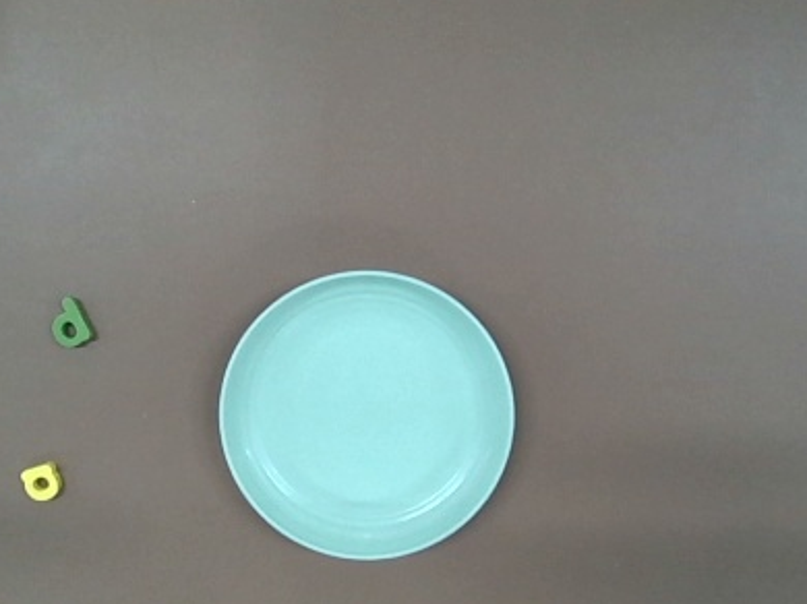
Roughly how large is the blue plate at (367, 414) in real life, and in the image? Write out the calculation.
True size: about 19.8 cm
Edges: (264, 312), (471, 518)
Size in the image = sqrt((471 - 264)^2 + (518 - 312)^2) = 292 px
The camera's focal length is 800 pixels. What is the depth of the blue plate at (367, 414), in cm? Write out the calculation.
Distance = focal length * true size / size in the image = 800 * 19.8 / 292 = 54.2 cm
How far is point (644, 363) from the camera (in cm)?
55.1
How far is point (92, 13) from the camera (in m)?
0.53
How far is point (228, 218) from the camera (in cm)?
54.7
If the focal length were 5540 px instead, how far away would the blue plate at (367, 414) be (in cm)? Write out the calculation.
Distance = focal length * true size / size in the image = 5540 * 19.8 / 292 = 375.7 cm
